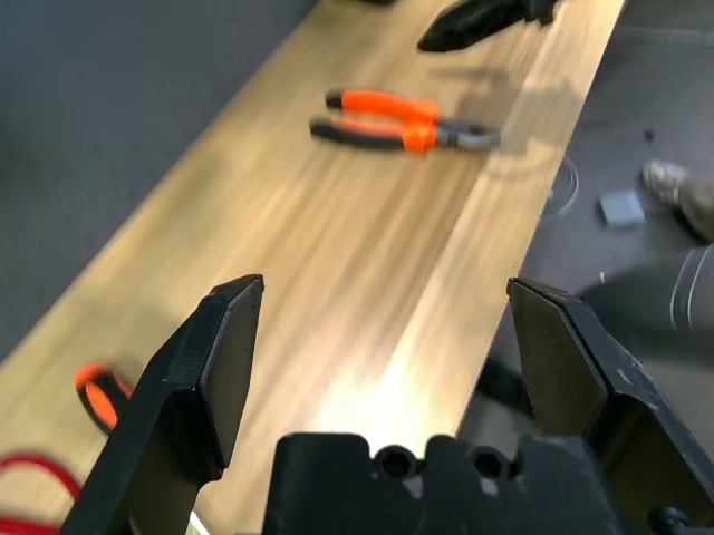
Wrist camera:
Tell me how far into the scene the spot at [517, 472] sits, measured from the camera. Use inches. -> Its depth is about 2.2 inches.
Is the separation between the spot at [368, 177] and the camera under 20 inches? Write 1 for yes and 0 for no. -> 1
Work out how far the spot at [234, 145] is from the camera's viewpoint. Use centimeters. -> I'd say 37.8 centimeters.
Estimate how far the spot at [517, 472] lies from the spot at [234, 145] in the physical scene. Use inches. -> Best guess: 14.5 inches.
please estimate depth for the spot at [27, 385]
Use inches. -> Roughly 11.4 inches from the viewpoint.
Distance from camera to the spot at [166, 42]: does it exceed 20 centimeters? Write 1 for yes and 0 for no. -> 1
